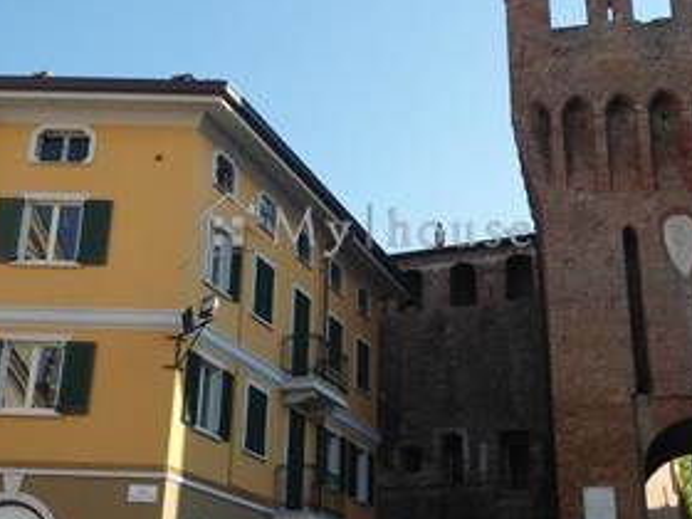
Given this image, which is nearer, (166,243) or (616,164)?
(166,243)

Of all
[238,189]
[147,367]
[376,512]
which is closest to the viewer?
[147,367]

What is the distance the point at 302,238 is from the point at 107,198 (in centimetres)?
633

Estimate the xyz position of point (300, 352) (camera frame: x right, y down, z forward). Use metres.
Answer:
(-1.05, 2.14, 23.58)

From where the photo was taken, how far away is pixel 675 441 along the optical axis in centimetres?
2353

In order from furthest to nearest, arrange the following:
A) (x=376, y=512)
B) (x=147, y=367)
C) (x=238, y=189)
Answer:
(x=376, y=512) > (x=238, y=189) > (x=147, y=367)

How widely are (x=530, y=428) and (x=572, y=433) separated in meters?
8.37

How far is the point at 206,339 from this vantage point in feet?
63.7

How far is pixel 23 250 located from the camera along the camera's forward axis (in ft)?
62.6

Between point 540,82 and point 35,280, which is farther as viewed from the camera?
point 540,82

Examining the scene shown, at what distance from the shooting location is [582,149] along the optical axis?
77.6 ft

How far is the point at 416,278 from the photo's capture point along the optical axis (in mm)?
32623

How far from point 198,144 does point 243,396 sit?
5.24m

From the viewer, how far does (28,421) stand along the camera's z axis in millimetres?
17901

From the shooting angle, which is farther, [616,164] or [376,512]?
[376,512]

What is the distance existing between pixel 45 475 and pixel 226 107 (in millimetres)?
7591

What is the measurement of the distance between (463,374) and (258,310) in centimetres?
1058

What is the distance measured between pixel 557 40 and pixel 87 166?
38.1ft

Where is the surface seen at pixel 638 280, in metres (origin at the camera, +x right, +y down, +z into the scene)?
(6.58, 0.47, 22.71)

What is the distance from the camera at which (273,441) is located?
22.1m

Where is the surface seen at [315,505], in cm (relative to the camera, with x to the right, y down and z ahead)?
(-69, 557, 2317)

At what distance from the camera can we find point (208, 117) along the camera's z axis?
20.1m

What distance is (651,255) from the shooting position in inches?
893
